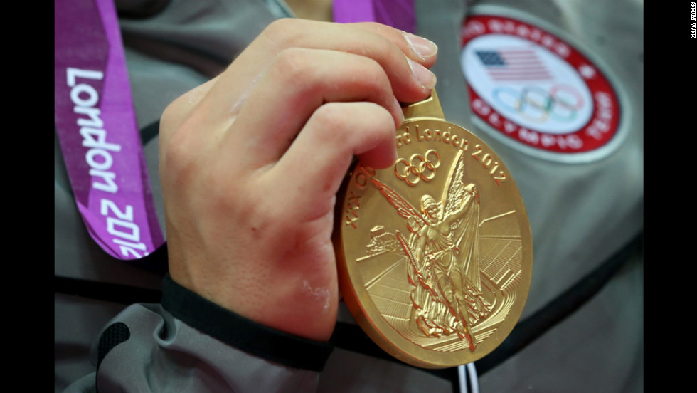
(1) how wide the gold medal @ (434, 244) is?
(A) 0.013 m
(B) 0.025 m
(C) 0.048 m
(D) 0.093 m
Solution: D
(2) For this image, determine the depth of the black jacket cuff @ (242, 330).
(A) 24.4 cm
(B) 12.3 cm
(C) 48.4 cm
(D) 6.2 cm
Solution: A
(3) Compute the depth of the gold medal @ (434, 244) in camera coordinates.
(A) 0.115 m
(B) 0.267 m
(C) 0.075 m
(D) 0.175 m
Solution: B
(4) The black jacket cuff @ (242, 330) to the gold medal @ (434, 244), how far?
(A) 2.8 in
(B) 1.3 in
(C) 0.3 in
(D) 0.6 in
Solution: A
